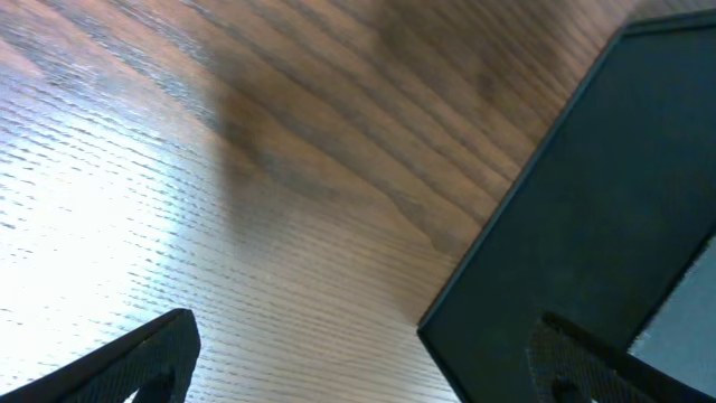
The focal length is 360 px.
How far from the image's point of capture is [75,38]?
0.373 feet

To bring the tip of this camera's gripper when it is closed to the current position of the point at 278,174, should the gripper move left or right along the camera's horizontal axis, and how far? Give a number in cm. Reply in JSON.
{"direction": "left", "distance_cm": 3.2}

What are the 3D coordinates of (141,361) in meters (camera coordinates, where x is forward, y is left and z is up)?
(0.073, 0.045, -0.032)

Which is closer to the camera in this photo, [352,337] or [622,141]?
[622,141]

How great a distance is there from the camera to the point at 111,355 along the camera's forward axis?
2.66 inches

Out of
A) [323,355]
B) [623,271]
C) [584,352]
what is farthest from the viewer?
[323,355]

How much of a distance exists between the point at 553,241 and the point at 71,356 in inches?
7.97

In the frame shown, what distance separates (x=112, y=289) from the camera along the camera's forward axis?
14.0 cm

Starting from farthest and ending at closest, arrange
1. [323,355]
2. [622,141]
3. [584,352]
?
1. [323,355]
2. [622,141]
3. [584,352]

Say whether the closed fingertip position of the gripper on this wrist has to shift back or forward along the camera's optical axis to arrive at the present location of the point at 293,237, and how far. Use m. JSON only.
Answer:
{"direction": "forward", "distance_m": 0.061}

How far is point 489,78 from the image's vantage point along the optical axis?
0.161m

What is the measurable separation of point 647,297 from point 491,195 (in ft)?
0.255

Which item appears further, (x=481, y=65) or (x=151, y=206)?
(x=481, y=65)

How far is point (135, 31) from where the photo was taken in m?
0.118

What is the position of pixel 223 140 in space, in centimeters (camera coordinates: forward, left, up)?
(13.6, 5.1, 2.3)

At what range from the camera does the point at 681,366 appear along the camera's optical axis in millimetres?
119

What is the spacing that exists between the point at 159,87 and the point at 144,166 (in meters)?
0.028

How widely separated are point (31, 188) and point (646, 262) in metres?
0.210

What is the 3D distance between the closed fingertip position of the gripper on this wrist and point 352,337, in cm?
9.3

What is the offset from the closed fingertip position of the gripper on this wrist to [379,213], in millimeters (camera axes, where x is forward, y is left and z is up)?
(70, -10, 29)

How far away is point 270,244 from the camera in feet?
0.505

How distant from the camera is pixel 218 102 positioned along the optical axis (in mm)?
132

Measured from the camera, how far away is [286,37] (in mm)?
132

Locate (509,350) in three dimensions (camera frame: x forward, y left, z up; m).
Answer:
(0.147, -0.061, -0.061)

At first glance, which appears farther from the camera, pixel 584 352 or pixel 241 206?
pixel 241 206

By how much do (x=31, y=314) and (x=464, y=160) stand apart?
0.185 metres

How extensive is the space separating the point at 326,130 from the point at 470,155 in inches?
2.74
